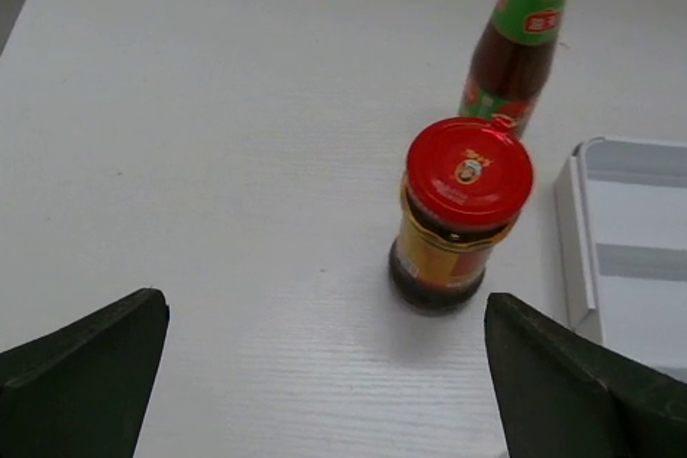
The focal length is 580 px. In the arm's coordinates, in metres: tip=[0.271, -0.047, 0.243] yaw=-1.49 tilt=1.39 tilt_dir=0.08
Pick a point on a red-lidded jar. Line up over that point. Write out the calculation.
Red-lidded jar: pixel (459, 217)
Where the gripper would land: (322, 451)
Offset right in the image ≈ 0.064 m
Offset up in the image ≈ 0.088 m
Image right, in the arm's axes = (cos(yaw), sin(yaw)) = (cos(-1.49), sin(-1.49)) = (0.081, -0.997)
Image up, in the arm's axes = (-sin(yaw), cos(yaw)) = (0.997, 0.081)
Move = offset right · image right + offset up · image up = 0.064 · (0.081, -0.997) + 0.088 · (0.997, 0.081) = (0.093, -0.057) m
New position = tip + move = (0.271, -0.047) + (0.093, -0.057) = (0.364, -0.104) m
Distance to move = √(0.093² + (-0.057)²) = 0.109 m
Already lined up (within 0.02 m)? 0.109 ≥ 0.02, so no
